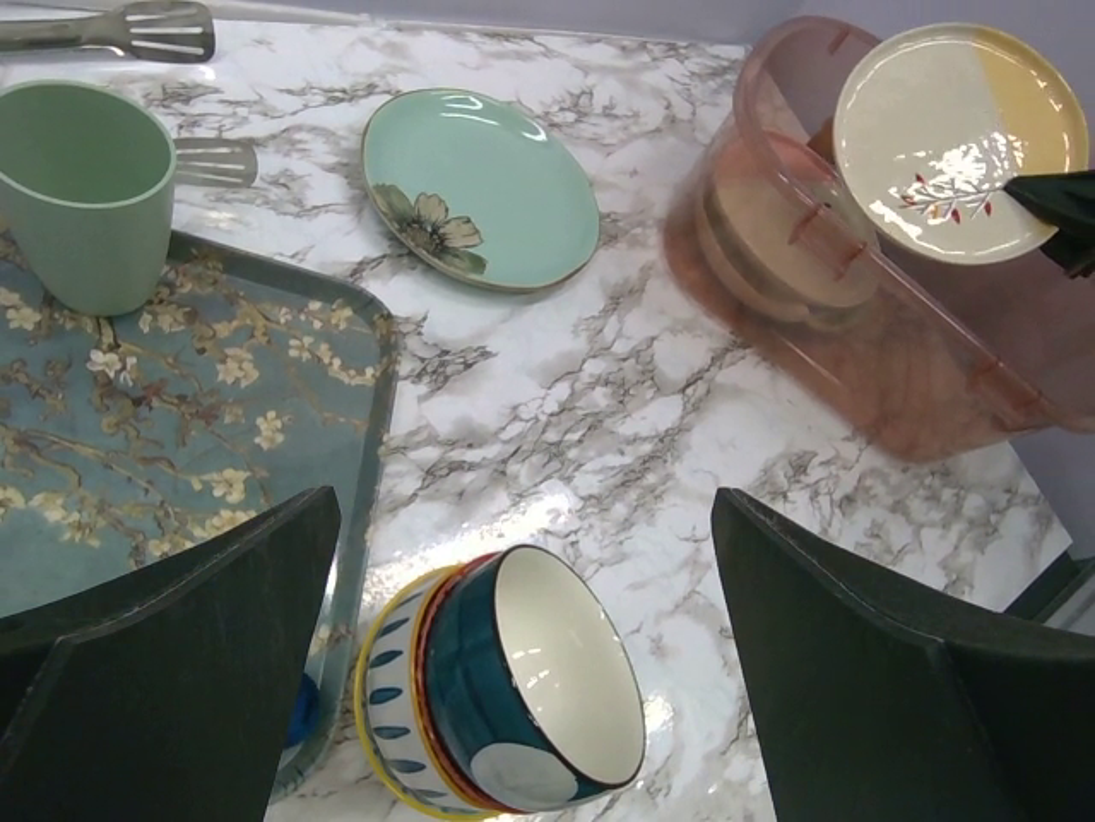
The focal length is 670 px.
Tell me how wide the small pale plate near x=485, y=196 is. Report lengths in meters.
approximately 0.20 m
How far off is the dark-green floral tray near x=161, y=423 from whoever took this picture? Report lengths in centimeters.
approximately 37 cm
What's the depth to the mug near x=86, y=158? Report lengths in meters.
approximately 0.34 m
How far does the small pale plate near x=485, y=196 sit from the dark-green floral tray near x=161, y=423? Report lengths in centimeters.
approximately 30 cm
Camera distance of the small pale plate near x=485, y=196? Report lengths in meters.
approximately 0.55 m
